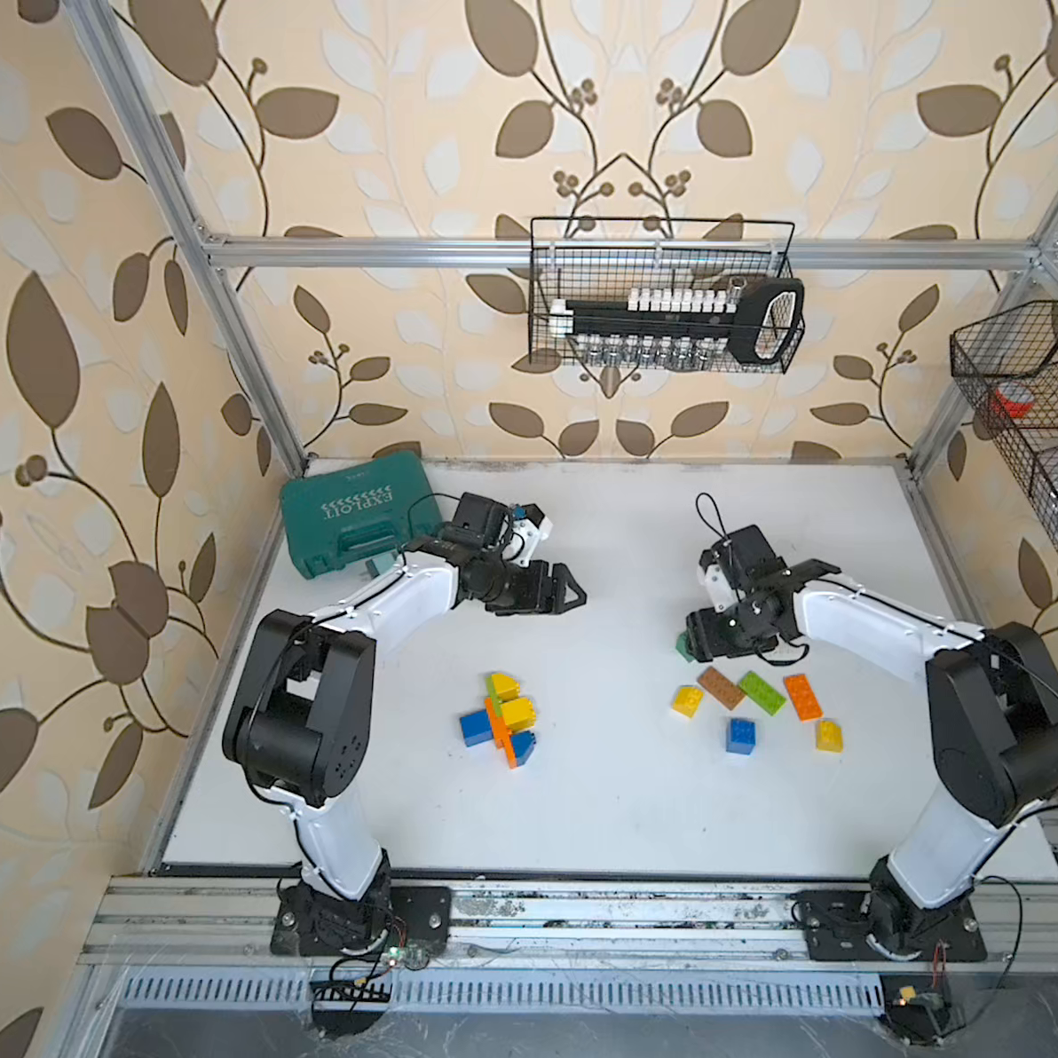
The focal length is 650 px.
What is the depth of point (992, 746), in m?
0.476
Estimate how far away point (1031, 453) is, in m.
0.717
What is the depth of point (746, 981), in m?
0.721
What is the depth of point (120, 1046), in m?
0.691
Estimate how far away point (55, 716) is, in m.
0.696
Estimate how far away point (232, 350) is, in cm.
104.0
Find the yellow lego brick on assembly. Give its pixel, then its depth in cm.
(519, 714), 89.6 cm
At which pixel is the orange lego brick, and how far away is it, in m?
(503, 735), 0.874 m
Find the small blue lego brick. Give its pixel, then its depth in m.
(477, 728), 0.887 m
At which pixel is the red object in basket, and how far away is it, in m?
(1009, 398), 0.888 m
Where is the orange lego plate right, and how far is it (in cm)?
(807, 705), 92.2 cm
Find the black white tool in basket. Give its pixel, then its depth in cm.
(661, 326), 86.1 cm
